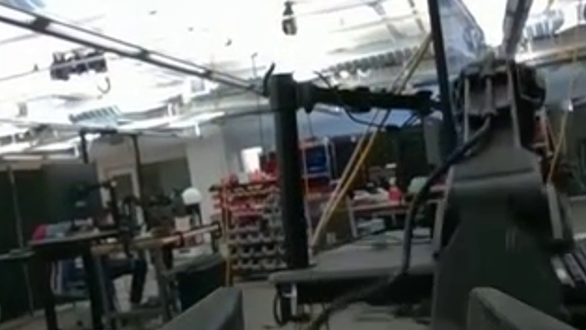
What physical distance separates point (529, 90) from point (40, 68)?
5.531m

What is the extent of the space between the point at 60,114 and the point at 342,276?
15.893 feet

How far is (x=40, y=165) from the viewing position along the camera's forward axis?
5271 millimetres

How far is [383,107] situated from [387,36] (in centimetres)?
402.7

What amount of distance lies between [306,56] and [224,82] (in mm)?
761

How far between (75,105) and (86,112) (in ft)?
0.376

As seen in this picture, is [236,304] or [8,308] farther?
[8,308]

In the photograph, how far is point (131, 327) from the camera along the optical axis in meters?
4.606

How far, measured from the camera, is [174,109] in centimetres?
541.8

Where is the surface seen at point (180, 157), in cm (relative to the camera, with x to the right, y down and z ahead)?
(-99.4, -5.9, 536.9)

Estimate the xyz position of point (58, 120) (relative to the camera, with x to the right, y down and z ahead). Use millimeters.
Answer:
(-2084, -392, 5437)

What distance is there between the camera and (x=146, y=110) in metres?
5.426

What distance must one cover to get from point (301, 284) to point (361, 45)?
4313 millimetres

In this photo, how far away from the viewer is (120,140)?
211.73 inches

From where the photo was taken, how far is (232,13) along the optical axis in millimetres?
5275

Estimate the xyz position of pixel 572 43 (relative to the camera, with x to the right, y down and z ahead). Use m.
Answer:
(2.229, -0.964, 4.844)

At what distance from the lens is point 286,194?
4.103 feet

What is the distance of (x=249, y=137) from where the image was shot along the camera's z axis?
5.272 m

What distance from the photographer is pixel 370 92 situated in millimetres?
1364
